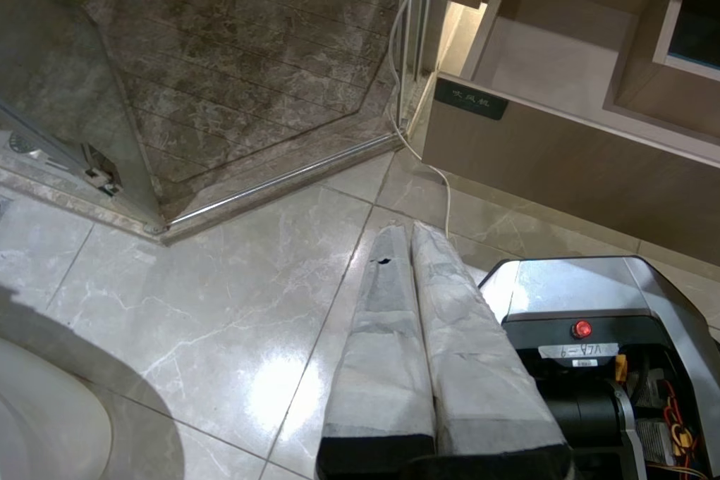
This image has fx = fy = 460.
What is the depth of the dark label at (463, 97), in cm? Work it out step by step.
Real span: about 9.6 cm
Edge pixels: (435, 88), (503, 111)
Apparent span = sqrt((503 - 435)^2 + (111 - 88)^2) = 72 px
Distance = focal length * real span / apparent span = 460 * 9.6 / 72 = 61.3 cm
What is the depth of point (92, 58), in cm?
99.6
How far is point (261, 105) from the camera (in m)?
1.038
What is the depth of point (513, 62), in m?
0.818
